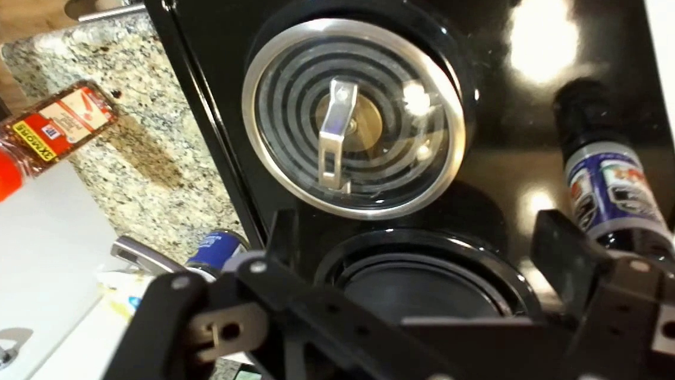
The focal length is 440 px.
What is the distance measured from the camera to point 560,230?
14.2 cm

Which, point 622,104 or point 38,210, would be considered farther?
point 38,210

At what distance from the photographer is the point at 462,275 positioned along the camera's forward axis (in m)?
0.40

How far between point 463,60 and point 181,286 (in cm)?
24.9

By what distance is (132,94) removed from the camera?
0.47 m

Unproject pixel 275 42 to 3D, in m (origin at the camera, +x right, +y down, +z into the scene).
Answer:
(-0.044, -0.103, 0.303)

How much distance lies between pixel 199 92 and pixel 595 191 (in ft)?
0.99

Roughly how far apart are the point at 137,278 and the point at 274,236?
57.6 cm

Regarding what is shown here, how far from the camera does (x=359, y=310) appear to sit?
0.09 meters

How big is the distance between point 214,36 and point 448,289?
0.934ft

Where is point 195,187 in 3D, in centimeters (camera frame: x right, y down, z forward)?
(-17.3, -0.3, 52.9)

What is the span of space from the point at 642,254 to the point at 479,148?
0.445 feet

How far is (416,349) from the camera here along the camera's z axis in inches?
3.05

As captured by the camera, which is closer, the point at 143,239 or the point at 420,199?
the point at 420,199

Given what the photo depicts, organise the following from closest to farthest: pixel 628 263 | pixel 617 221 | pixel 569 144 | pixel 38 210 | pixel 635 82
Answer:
pixel 628 263 → pixel 617 221 → pixel 635 82 → pixel 569 144 → pixel 38 210

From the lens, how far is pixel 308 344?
9.1 centimetres

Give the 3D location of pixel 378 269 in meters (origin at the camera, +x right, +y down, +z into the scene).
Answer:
(0.039, 0.075, 0.412)

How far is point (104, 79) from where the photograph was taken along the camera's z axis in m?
0.47

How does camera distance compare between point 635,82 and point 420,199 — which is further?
point 420,199

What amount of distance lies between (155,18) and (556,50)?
0.29 m

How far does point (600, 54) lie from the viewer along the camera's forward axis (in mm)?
268

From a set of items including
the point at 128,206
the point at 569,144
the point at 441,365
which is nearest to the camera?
the point at 441,365

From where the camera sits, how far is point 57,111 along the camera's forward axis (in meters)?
0.43
